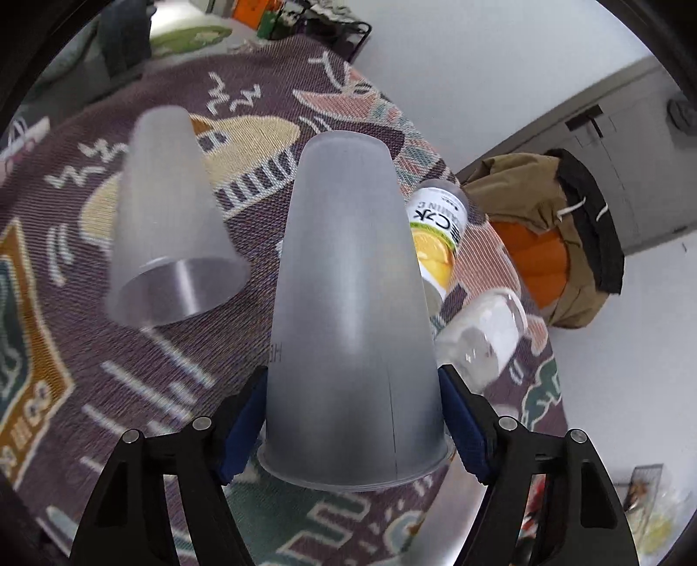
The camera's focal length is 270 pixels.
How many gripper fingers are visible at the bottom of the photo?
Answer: There are two gripper fingers visible.
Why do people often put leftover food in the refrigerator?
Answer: The cold slows the growth of bacteria, so the food stays fresh for longer.
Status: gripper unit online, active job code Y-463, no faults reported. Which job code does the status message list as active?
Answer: The active job code is Y-463.
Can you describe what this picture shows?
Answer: A black gripper with blue pads is around an upside-down frosted plastic cup, above a patterned cloth holding another cup and some small containers, with pale walls and a brown and black fabric item in the background.
How much more distant from the viewpoint is the orange label seen at [438, 231] than the spot at [319, 165] in m? Roughly is fine. Just the number.
Answer: 0.07
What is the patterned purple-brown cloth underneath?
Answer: The patterned cloth is under the translucent cups and the small containers.
